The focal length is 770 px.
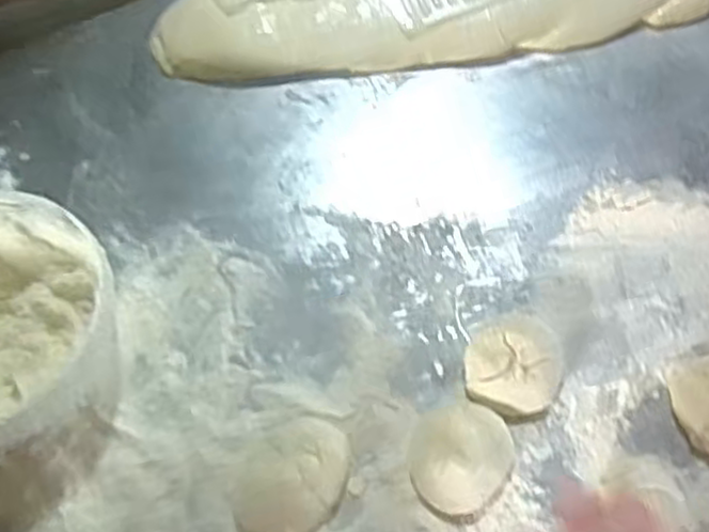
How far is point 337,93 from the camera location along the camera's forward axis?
0.637 meters

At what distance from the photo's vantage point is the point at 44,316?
531mm

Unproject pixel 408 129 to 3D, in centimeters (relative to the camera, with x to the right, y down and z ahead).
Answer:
(4.4, -11.1, 62.0)

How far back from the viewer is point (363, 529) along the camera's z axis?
0.493m

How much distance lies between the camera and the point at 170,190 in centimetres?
61.6

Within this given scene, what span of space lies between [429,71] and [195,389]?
12.29 inches

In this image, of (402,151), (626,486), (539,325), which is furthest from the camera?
(402,151)

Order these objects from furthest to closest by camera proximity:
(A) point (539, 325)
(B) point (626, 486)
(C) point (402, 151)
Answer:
(C) point (402, 151) > (A) point (539, 325) > (B) point (626, 486)

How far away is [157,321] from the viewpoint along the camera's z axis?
0.563 metres

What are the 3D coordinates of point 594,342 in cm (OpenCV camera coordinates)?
(16.7, 5.3, 52.3)

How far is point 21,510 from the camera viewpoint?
51.9 cm

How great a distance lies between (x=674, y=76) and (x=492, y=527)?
397 mm

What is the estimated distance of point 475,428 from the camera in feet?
1.571

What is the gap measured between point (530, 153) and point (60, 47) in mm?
401

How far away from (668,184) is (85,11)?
50.7cm

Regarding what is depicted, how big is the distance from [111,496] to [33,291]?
0.138 metres

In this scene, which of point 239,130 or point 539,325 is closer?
point 539,325

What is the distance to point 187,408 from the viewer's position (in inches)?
21.08

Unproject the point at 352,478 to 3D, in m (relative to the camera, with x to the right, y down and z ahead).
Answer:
(0.001, 0.132, 0.503)

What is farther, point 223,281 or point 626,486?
point 223,281

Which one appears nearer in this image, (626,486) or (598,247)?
(626,486)

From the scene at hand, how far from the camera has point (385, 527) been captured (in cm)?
49.0

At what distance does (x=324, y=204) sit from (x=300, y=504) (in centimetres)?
21.6
